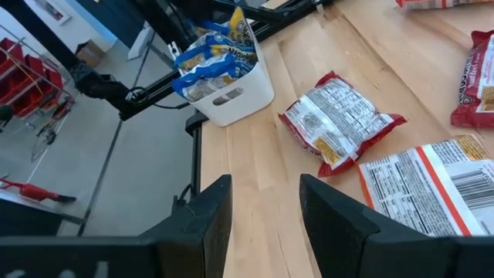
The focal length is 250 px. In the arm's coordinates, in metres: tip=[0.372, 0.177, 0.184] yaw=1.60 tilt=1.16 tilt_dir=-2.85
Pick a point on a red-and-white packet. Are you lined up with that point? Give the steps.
Red-and-white packet: pixel (339, 123)
Where the gripper would land if lowered straight down: below the picture
Gap right in the picture ≈ 0.030 m
Gap up in the picture ≈ 0.154 m
Picture right, in the arm's axes = (cos(yaw), sin(yaw)) = (cos(1.60), sin(1.60)) = (-0.029, 1.000)
Picture up, in the arm's axes = (-sin(yaw), cos(yaw)) = (-1.000, -0.029)
Move = gap right * picture right + gap up * picture up = 0.030 * (-0.029, 1.000) + 0.154 * (-1.000, -0.029) = (-0.155, 0.026) m
Goal = tip + move = (0.372, 0.177) + (-0.155, 0.026) = (0.217, 0.203) m
Length of the move = sqrt((-0.155)^2 + 0.026^2) = 0.157 m
Lined up (within 0.02 m)? 0.157 >= 0.02, so no
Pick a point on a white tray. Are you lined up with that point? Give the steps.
White tray: pixel (231, 97)
Where the gripper would land if lowered straight down: below the picture
Gap right in the picture ≈ -0.113 m
Gap up in the picture ≈ 0.267 m
Picture right, in the arm's axes = (cos(yaw), sin(yaw)) = (cos(1.60), sin(1.60)) = (-0.029, 1.000)
Picture up, in the arm's axes = (-sin(yaw), cos(yaw)) = (-1.000, -0.029)
Move = gap right * picture right + gap up * picture up = -0.113 * (-0.029, 1.000) + 0.267 * (-1.000, -0.029) = (-0.264, -0.121) m
Goal = tip + move = (0.372, 0.177) + (-0.264, -0.121) = (0.108, 0.056) m
Length of the move = sqrt((-0.264)^2 + (-0.121)^2) = 0.290 m
Lined up (within 0.02 m)? 0.290 >= 0.02, so no
